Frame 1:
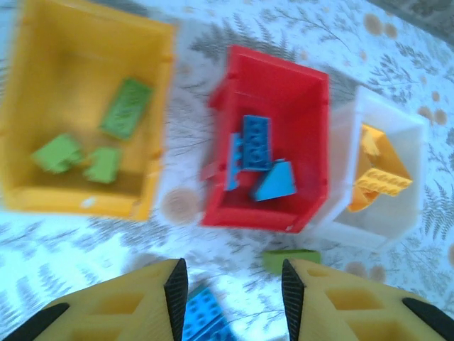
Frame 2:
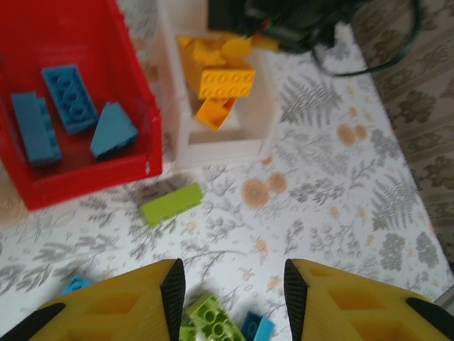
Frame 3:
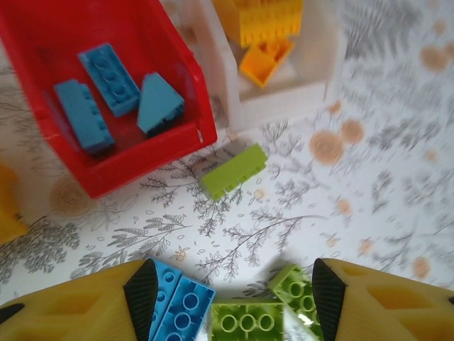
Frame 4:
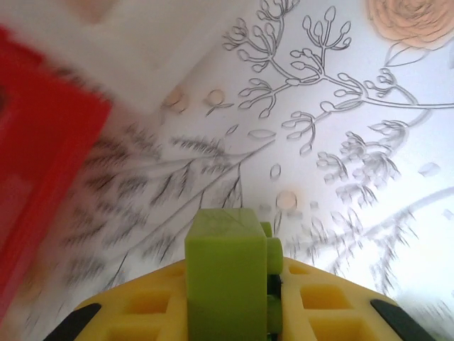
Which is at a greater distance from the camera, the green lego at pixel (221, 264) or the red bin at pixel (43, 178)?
The red bin.
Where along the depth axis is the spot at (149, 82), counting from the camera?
Roughly 9.1 centimetres from the viewpoint.
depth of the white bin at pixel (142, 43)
It's roughly 8.4 centimetres from the lens.
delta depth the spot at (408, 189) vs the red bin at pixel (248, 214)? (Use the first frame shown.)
About 5.1 centimetres further away.
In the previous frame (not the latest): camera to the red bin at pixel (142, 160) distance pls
23.3 centimetres from the camera.
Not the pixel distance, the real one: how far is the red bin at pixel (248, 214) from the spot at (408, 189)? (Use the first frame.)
~21.2 centimetres
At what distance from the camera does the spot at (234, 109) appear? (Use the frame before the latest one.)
24.6 centimetres or so.
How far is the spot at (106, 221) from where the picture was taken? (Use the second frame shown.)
About 27.7 centimetres.
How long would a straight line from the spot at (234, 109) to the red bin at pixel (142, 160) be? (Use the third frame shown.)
About 9.1 centimetres, straight-line.
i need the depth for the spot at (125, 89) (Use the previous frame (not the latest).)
Maybe 25.6 centimetres.
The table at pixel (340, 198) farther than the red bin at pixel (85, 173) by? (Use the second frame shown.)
That's about 18.3 centimetres.
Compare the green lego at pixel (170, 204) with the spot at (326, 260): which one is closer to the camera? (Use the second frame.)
The nearer one is the green lego at pixel (170, 204).
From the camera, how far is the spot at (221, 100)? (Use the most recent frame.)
The depth is 12.1 centimetres.
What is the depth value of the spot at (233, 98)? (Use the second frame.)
32.7 centimetres.
